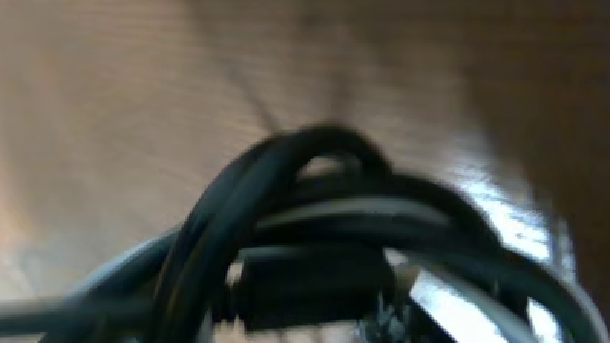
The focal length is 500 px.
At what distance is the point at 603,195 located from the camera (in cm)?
9.9

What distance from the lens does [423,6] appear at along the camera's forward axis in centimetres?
11.1

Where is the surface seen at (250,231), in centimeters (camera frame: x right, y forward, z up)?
(-0.9, 8.0, -1.0)

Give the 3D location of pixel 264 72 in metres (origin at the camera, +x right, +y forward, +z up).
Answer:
(-0.012, 0.148, 0.030)

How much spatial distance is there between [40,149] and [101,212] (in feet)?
0.254

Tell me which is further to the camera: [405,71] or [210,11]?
[210,11]

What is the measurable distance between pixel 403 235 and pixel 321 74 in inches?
2.48

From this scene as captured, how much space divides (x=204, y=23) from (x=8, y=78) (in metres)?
0.213

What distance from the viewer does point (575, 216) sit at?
0.340ft

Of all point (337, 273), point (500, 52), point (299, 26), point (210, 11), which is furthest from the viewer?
point (210, 11)

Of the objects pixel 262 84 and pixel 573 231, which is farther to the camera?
pixel 262 84

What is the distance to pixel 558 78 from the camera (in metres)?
0.099

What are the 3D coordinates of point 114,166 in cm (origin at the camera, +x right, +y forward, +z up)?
(-9.1, 22.9, 0.3)

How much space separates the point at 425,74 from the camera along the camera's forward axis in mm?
116

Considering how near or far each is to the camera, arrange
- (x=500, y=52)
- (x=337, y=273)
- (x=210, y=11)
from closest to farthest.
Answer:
(x=337, y=273) < (x=500, y=52) < (x=210, y=11)

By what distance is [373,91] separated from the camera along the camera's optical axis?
12.6 centimetres

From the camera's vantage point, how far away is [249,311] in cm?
8.0

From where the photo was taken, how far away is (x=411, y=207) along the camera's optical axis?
0.088 m

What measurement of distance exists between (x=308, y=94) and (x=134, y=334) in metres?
0.087

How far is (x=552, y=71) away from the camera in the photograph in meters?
0.099

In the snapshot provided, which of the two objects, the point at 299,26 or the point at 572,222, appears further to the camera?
the point at 299,26

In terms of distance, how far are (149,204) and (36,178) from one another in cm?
14.2

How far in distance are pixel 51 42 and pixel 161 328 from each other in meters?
0.225
